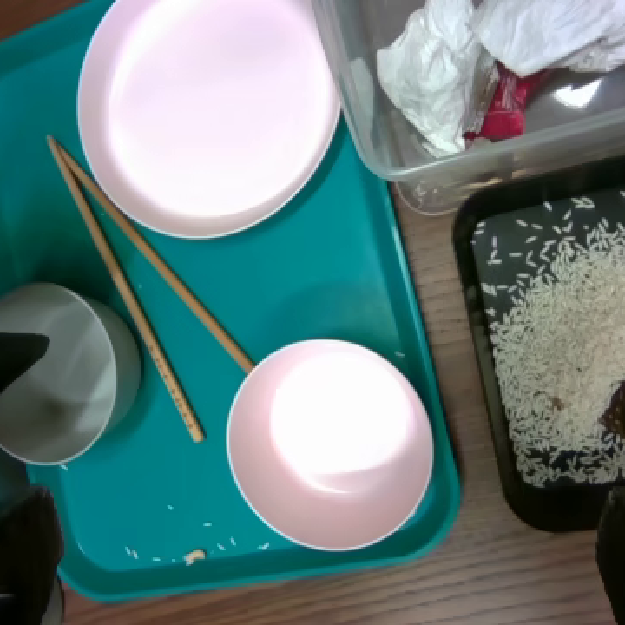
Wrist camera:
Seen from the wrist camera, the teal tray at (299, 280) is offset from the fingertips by 2.0 cm to the left.
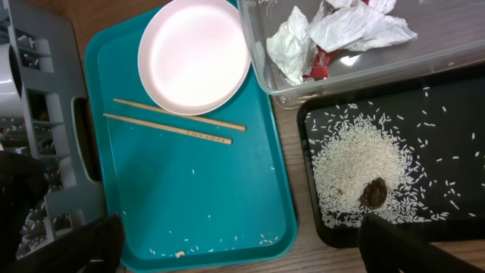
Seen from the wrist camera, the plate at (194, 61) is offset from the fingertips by 7.6 cm to the left.
